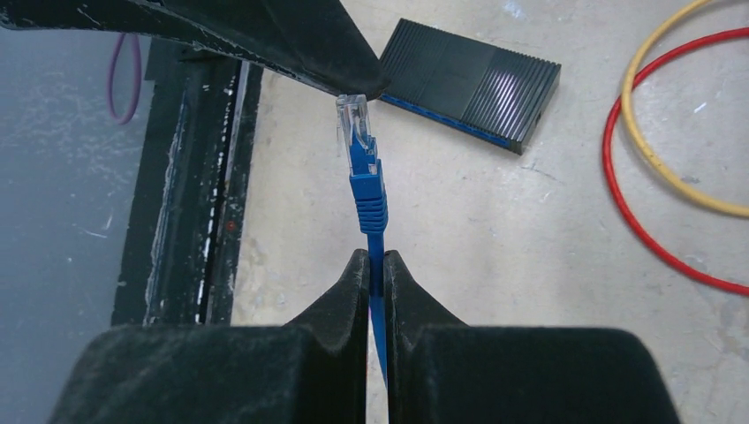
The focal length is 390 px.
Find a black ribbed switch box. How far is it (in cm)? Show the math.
Position in the image: (472, 84)
Opposite edges: (385, 48), (542, 110)
Size in pixels = √((542 − 385)² + (110 − 48)²) = 169 px
Physical size ≈ 14.0 cm
Depth = focal length × physical size / size in pixels = 390 × 14.0 / 169 = 32.3 cm
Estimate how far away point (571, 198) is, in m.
0.286
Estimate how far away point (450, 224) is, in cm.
31.2
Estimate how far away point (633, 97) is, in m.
0.282
